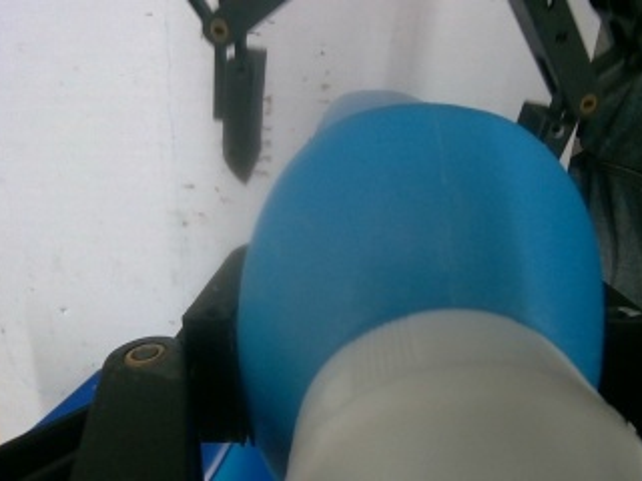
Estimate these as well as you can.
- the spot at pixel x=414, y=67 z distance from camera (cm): 30.4
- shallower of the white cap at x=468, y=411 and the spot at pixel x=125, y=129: white cap at x=468, y=411
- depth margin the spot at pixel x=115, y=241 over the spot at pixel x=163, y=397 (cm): 31.4
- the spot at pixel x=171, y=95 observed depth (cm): 33.4
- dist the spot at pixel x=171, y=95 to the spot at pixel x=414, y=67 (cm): 18.1
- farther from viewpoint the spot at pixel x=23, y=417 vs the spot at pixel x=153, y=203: spot at pixel x=23, y=417
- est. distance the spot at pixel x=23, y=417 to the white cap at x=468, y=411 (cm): 54.0
